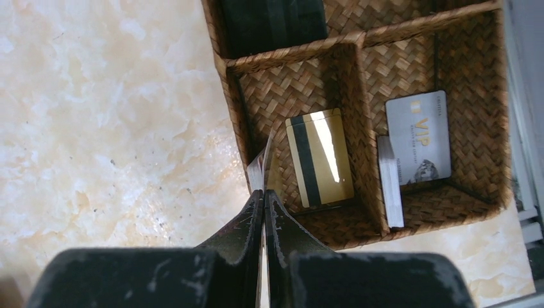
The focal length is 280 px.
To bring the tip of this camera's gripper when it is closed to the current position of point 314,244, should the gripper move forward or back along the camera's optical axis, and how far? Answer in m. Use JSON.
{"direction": "back", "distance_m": 0.069}

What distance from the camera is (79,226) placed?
0.303 m

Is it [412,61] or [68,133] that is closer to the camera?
[412,61]

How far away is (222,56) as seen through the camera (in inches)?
7.70

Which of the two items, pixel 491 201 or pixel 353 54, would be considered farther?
pixel 491 201

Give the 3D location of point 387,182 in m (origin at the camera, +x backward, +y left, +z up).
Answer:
(-0.200, -0.084, -0.019)

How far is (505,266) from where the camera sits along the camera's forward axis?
12.05 inches

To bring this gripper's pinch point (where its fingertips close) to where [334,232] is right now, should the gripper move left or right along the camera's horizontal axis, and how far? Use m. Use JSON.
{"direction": "right", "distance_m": 0.058}

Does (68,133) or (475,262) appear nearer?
(68,133)

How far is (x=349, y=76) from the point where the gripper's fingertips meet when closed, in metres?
0.127

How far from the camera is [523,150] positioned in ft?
0.944

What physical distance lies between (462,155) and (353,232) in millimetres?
128

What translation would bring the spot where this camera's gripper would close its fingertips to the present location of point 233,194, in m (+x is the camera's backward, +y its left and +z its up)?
(-0.142, 0.037, -0.020)

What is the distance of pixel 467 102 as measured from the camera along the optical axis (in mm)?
233

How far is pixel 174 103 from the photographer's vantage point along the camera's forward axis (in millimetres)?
273

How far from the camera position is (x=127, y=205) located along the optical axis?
0.296m

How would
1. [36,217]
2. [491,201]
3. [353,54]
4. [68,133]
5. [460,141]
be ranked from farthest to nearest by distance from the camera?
[36,217] → [68,133] → [460,141] → [491,201] → [353,54]

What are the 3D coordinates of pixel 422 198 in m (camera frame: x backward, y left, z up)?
(-0.271, -0.148, -0.042)

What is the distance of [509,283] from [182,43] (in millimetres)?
436

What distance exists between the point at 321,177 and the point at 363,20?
0.153 m

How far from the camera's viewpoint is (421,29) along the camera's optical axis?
0.692 feet

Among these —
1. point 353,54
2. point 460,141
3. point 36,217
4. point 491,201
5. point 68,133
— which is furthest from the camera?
point 36,217

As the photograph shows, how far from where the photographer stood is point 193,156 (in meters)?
0.284

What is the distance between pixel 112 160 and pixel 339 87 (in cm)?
24.0

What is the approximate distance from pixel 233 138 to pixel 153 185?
100 millimetres

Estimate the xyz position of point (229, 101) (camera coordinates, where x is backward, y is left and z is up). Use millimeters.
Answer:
(-196, 30, 39)

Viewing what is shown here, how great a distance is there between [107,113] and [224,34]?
148mm
